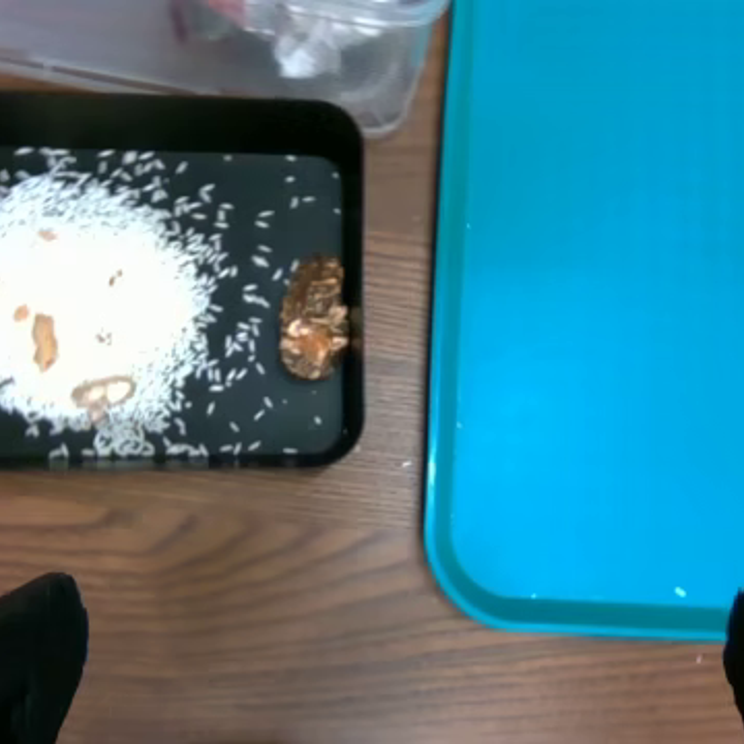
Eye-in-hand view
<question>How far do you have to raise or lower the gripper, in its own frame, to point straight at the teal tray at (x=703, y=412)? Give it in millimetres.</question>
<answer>110mm down</answer>
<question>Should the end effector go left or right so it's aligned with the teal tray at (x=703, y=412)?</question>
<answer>right</answer>
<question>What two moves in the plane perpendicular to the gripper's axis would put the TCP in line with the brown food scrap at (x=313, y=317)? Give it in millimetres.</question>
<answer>48mm to the left, 50mm down</answer>
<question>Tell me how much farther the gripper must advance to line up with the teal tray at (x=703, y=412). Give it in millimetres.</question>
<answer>253mm</answer>
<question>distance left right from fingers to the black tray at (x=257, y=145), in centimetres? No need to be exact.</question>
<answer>8cm to the left</answer>
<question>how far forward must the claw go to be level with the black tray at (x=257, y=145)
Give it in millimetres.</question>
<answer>309mm</answer>
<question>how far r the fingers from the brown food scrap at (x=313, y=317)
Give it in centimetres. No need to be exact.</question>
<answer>25cm</answer>
